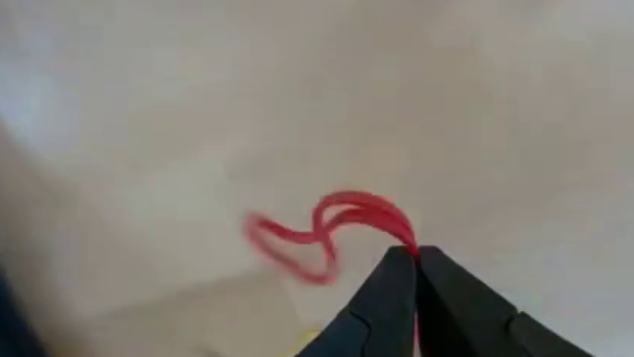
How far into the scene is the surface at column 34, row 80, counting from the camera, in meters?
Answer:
0.17 m from the camera.
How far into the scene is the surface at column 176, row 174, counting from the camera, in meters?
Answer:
0.17 m from the camera.
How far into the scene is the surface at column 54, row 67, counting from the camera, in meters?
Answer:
0.17 m from the camera.
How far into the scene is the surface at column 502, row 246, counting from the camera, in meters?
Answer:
0.15 m from the camera.
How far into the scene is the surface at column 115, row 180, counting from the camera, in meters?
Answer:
0.18 m from the camera.
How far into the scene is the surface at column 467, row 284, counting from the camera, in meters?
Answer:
0.08 m from the camera.
